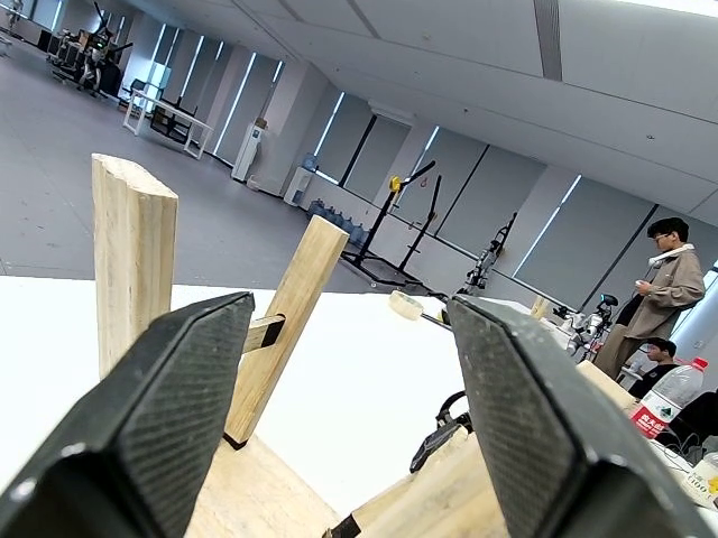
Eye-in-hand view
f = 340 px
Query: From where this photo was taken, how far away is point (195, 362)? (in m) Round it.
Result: 0.07
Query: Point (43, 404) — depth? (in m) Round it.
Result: 0.28
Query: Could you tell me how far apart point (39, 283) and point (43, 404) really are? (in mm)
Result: 193
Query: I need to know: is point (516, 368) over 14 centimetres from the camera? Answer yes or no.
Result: no
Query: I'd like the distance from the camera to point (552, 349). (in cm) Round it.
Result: 6
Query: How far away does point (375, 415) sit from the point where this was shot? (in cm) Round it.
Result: 50
